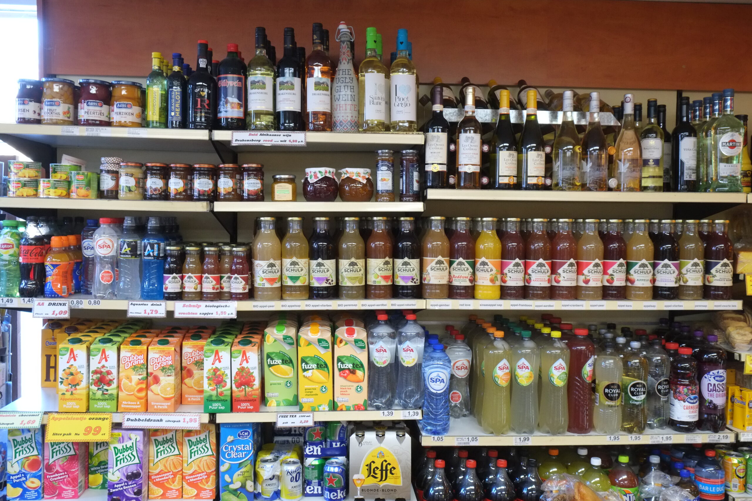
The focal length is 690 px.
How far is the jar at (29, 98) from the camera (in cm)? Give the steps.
Edge pixels: (29, 78), (28, 123)
Actual size: about 12.8 cm
Apparent size = sqrt((29 - 28)^2 + (123 - 78)^2) = 45 px
Distance = focal length * actual size / apparent size = 690 * 12.8 / 45 = 196.3 cm
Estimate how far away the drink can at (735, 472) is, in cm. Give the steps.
Edge pixels: (733, 451), (735, 492)
Actual size: about 13.4 cm
Apparent size = sqrt((735 - 733)^2 + (492 - 451)^2) = 41 px
Distance = focal length * actual size / apparent size = 690 * 13.4 / 41 = 225.5 cm
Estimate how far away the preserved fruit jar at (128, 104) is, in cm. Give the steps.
Edge pixels: (126, 80), (126, 126)
Actual size: about 13.5 cm
Apparent size = 126 - 80 = 46 px
Distance = focal length * actual size / apparent size = 690 * 13.5 / 46 = 202.5 cm
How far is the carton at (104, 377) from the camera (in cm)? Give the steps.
Edge pixels: (107, 335), (101, 411)
Actual size: about 22.6 cm
Apparent size = sqrt((107 - 101)^2 + (411 - 335)^2) = 76 px
Distance = focal length * actual size / apparent size = 690 * 22.6 / 76 = 205.2 cm
